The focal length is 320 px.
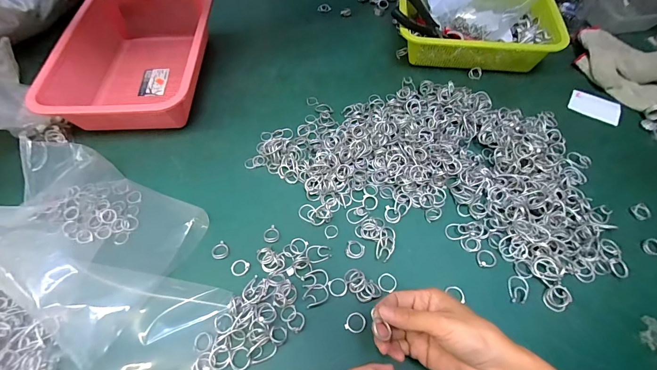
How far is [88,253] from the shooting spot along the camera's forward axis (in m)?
0.410

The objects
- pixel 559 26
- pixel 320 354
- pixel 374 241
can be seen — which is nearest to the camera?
pixel 320 354

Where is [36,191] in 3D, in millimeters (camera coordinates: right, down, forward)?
(-380, 8, 423)

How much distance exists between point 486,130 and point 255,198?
35.7cm

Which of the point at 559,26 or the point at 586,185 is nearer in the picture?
the point at 586,185

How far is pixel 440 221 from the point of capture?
1.409 feet

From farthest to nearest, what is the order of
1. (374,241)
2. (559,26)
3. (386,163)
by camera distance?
(559,26) → (386,163) → (374,241)

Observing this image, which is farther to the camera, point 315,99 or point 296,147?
point 315,99

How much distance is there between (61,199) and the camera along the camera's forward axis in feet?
1.455

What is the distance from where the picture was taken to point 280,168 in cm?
47.5

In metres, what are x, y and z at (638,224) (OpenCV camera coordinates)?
(0.406, 0.052, 0.425)

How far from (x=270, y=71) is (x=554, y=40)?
0.484 m

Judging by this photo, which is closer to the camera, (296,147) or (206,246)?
(206,246)

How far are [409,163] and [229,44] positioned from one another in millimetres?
422

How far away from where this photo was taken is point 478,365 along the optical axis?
0.869ft

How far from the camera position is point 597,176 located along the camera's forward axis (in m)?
0.462

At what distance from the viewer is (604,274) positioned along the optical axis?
0.387 meters

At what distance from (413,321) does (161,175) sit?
39.6 cm

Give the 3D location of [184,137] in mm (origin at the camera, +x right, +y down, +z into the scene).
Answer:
(-229, -75, 515)

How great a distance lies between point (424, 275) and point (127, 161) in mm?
450

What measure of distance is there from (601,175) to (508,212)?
0.165 metres

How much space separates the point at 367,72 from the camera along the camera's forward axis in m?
0.603

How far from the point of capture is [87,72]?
1.778 feet
